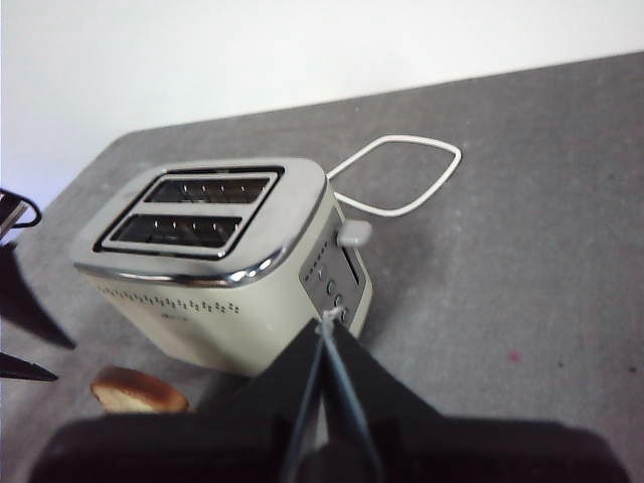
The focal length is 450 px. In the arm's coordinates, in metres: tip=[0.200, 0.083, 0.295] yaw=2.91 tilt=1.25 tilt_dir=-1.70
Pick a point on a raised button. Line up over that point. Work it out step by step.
Raised button: at (331, 288)
Where the gripper would land: below the image
Offset right in the image: about -0.052 m
Offset up in the image: about 0.189 m
Image right, in the arm's axes = (cos(yaw), sin(yaw)) = (cos(2.91), sin(2.91)) = (-0.973, 0.230)
Image up, in the arm's axes = (-sin(yaw), cos(yaw)) = (-0.230, -0.973)
Move = offset right * image right + offset up * image up = -0.052 * (-0.973, 0.230) + 0.189 * (-0.230, -0.973) = (0.007, -0.196) m
New position = tip + move = (0.200, 0.083) + (0.007, -0.196) = (0.207, -0.113) m
Distance to move = sqrt(0.007^2 + (-0.196)^2) = 0.196 m
Lined up before moving (within 0.02 m)? 0.196 >= 0.02, so no
